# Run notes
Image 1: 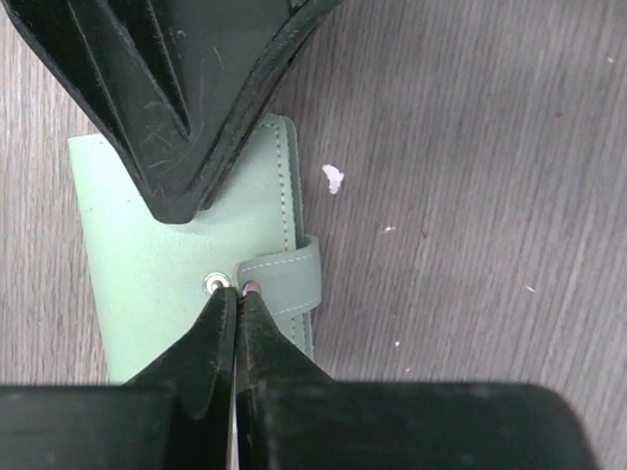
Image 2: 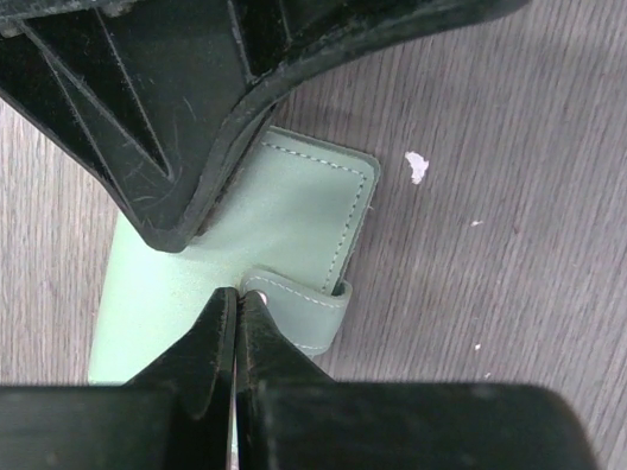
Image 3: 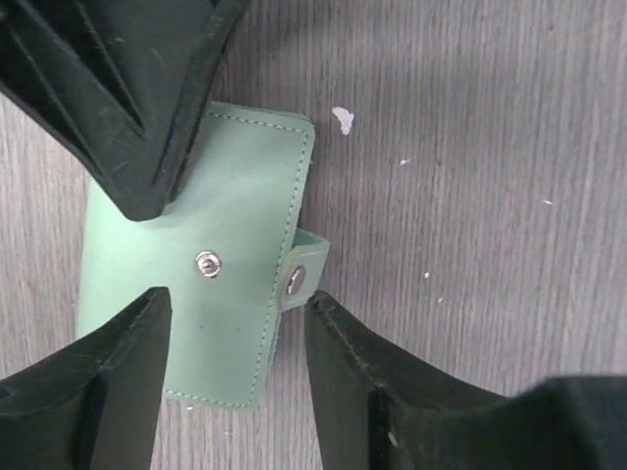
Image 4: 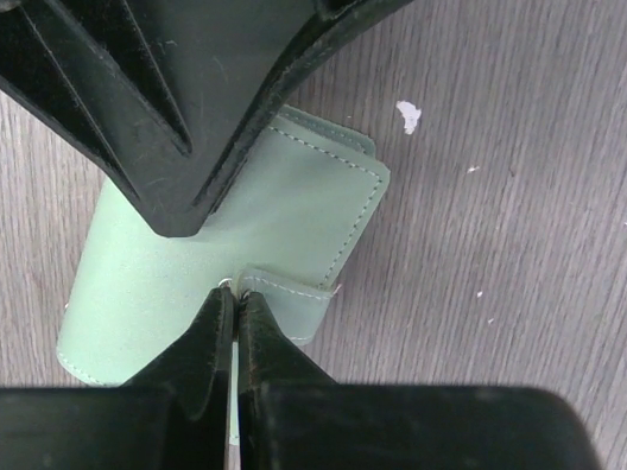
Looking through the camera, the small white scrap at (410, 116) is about 16.4 centimeters away.
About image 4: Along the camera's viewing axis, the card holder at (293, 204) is 14.3 centimeters out.
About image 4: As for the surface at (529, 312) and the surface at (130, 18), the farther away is the surface at (529, 312).
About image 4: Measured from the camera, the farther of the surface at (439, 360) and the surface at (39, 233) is the surface at (439, 360).
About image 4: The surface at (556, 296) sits 18.9 centimeters from the camera.
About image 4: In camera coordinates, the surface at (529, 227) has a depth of 17.9 centimeters.
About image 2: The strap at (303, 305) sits 15.4 centimeters from the camera.
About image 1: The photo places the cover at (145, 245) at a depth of 16.0 centimeters.
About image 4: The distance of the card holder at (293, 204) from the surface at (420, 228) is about 5.3 centimeters.
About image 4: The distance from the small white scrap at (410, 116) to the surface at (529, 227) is 5.5 centimeters.
